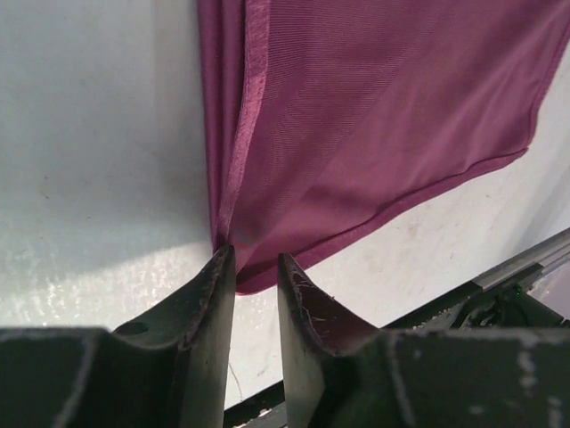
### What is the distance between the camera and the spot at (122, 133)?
11.1 cm

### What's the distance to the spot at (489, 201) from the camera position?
32.6 cm

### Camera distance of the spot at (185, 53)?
11.1 cm

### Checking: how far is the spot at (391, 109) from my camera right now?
17.9 cm

